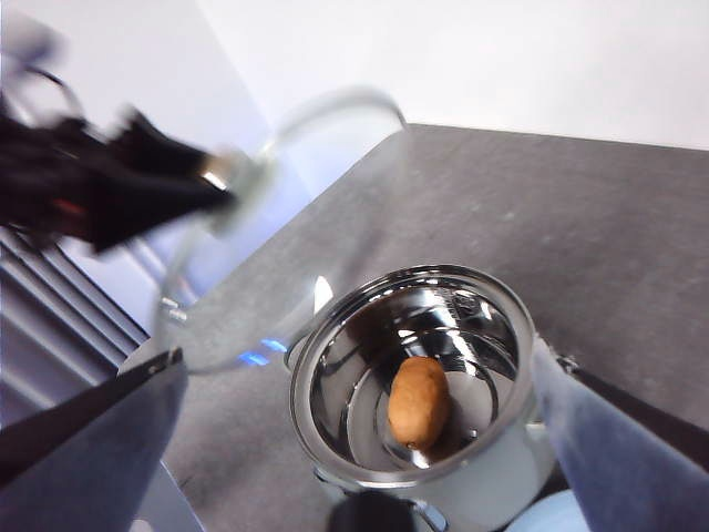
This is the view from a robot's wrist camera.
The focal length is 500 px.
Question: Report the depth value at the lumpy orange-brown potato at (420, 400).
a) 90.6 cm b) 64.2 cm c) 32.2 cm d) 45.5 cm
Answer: d

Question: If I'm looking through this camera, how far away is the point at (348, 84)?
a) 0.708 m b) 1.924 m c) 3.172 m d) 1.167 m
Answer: d

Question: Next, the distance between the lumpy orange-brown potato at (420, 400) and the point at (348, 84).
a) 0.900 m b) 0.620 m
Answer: a

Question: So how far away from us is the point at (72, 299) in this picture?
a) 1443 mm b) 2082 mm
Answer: a

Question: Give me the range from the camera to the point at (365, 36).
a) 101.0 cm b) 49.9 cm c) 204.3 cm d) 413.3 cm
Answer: a

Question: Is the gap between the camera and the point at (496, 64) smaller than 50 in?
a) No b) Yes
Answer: b

